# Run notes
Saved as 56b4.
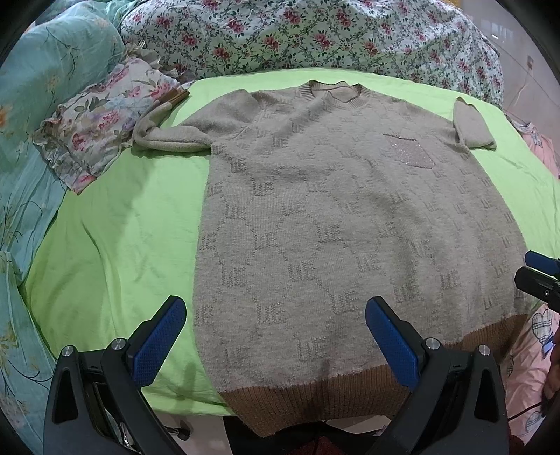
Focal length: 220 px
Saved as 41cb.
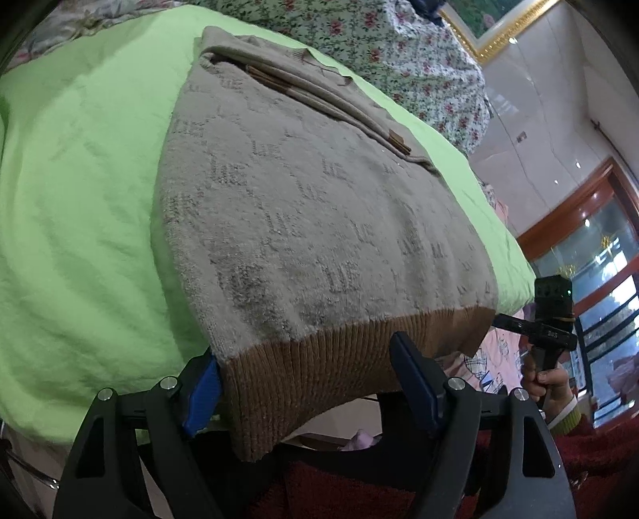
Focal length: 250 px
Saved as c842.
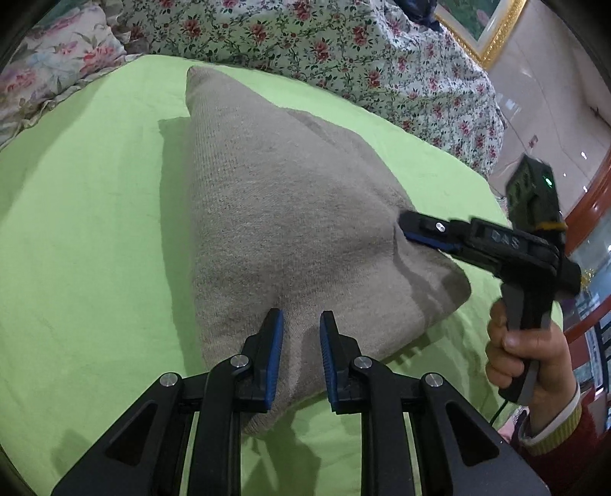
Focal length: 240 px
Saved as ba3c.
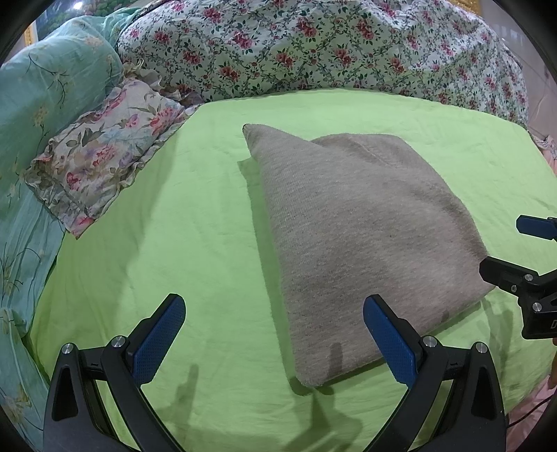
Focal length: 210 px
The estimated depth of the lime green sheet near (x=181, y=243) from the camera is 26 cm.
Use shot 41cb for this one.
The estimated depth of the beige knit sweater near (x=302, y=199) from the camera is 18 cm.
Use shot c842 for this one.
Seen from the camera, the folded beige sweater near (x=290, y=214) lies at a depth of 12 cm.
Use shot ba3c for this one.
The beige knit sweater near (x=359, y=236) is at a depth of 17 cm.
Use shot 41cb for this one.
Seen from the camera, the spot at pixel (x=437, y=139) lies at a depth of 73 cm.
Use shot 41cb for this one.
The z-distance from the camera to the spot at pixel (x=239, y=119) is 19 cm.
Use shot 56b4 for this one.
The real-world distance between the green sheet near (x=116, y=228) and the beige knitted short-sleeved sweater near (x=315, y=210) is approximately 30 cm.
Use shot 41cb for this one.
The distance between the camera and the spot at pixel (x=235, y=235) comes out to 13 cm.
